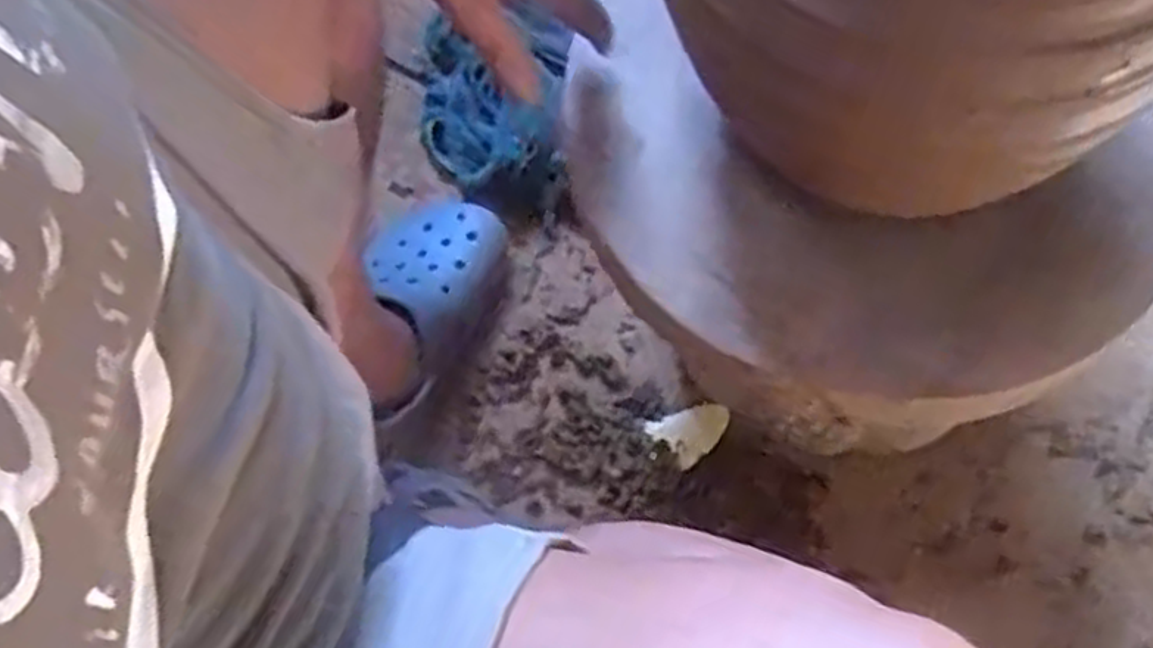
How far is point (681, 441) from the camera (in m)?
0.85
